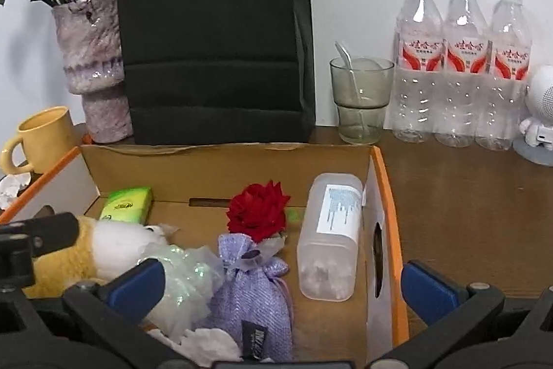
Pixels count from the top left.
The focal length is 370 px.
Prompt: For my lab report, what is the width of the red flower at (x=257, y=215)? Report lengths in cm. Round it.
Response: ~5 cm.

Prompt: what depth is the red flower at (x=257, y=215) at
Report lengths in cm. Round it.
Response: ~30 cm.

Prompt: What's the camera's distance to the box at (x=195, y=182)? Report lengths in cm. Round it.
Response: ~37 cm.

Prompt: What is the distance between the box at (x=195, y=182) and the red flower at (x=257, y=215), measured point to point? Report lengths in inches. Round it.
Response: ~4 in.

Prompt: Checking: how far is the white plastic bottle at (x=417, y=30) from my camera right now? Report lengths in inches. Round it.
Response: ~16 in.

